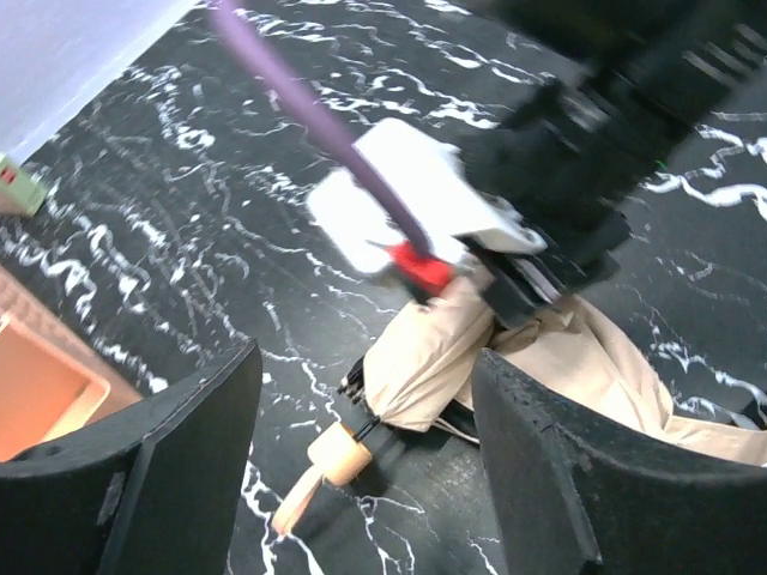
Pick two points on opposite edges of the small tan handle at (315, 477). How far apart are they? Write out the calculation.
Physical size ≈ 6.5 cm
Endpoints: (271, 522), (354, 439)
Apparent size = √((354 - 271)² + (522 - 439)²) = 117 px
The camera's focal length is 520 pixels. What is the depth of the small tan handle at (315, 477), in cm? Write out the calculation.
Distance from the camera = focal length × physical size / apparent size = 520 × 6.5 / 117 = 28.9 cm
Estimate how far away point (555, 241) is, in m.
0.206
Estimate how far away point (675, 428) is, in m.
0.276
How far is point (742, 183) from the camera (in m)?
0.334
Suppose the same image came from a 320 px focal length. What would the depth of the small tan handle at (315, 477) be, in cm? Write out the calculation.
Distance from the camera = focal length × physical size / apparent size = 320 × 6.5 / 117 = 17.8 cm
